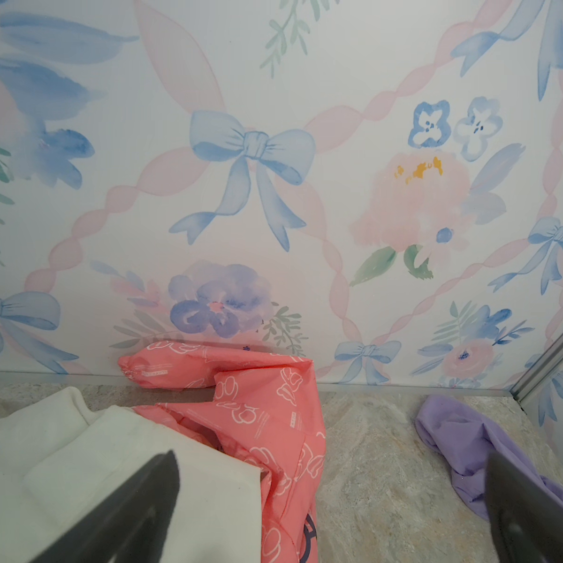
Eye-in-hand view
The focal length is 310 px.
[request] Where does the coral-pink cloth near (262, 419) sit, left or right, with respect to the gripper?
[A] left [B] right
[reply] A
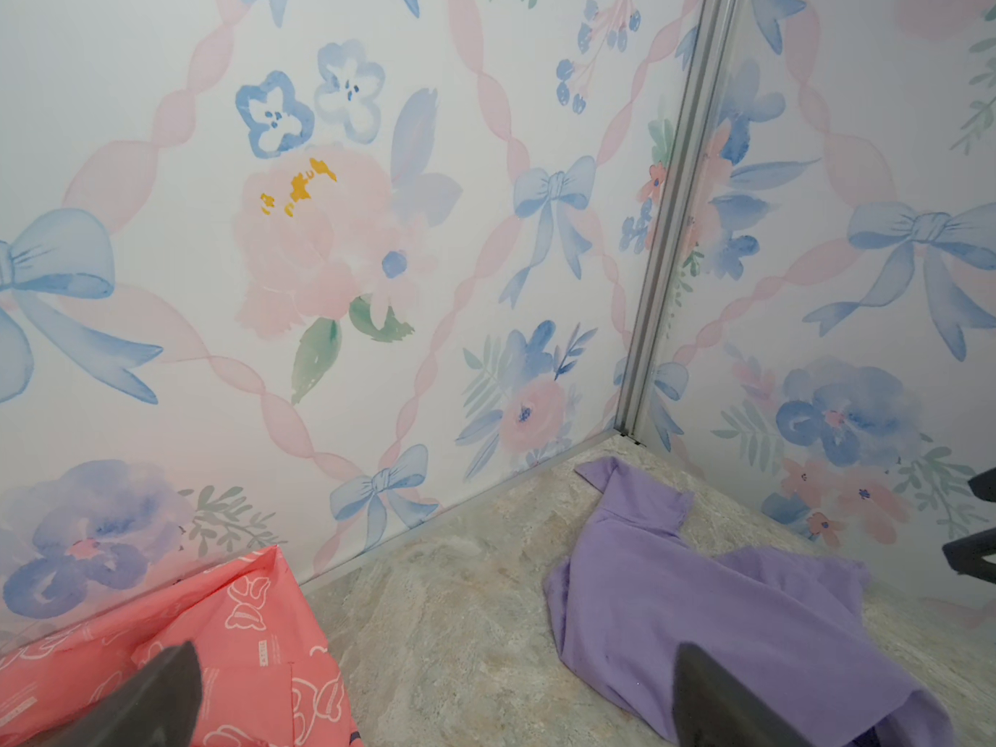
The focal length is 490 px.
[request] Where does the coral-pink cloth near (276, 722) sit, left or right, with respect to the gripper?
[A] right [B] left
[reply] B
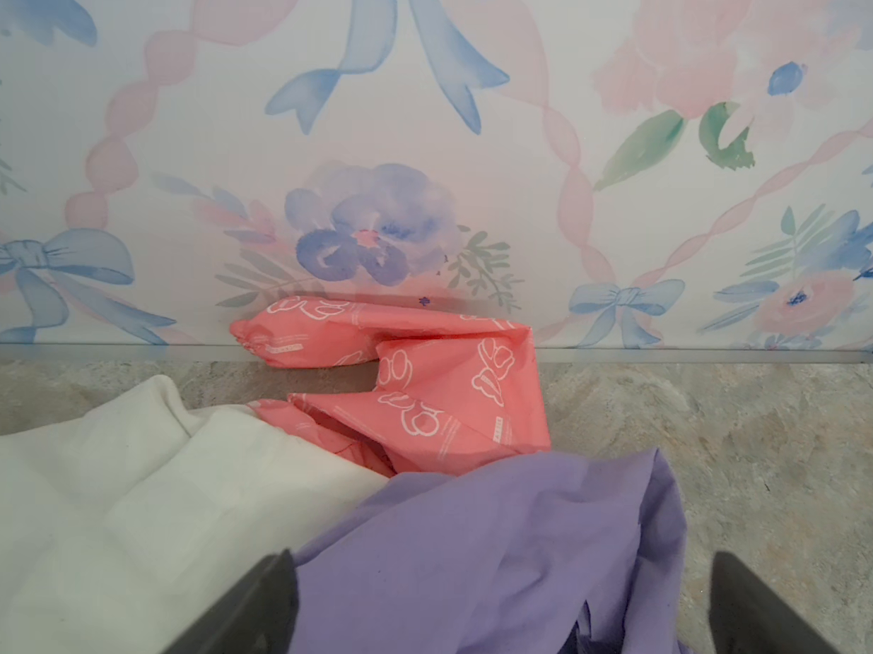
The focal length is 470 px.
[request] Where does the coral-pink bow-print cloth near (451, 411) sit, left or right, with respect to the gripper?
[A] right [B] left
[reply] B
